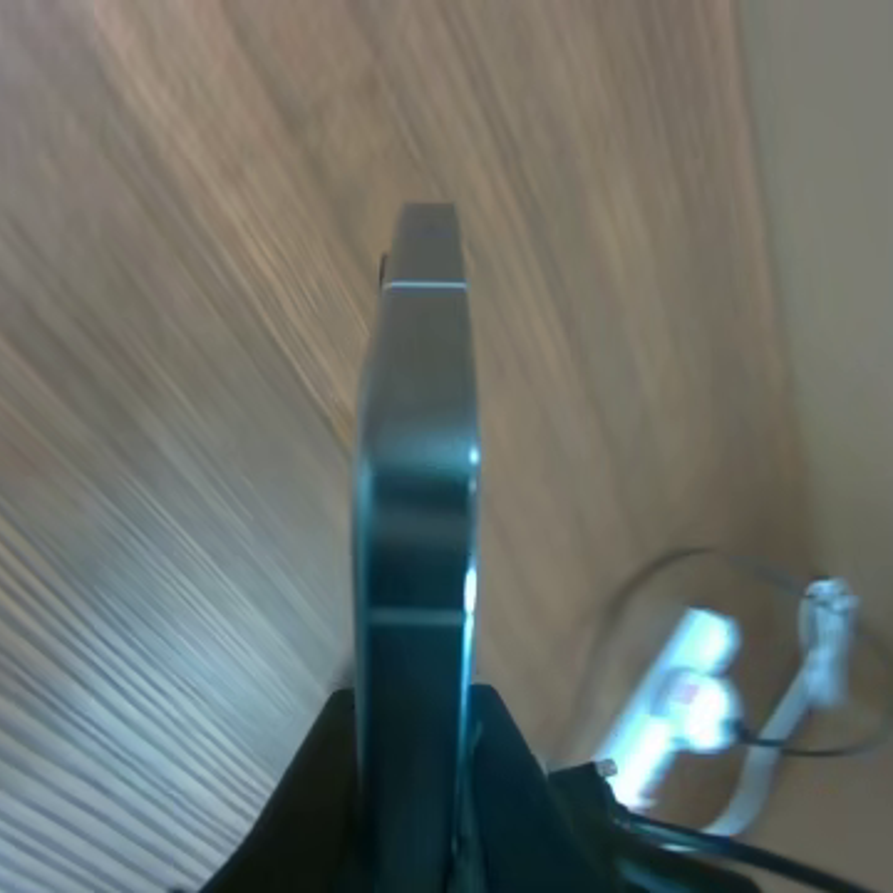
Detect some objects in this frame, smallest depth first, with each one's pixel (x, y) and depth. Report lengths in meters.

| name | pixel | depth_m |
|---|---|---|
| white power strip | [683, 700] | 0.610 |
| white plug | [827, 616] | 0.877 |

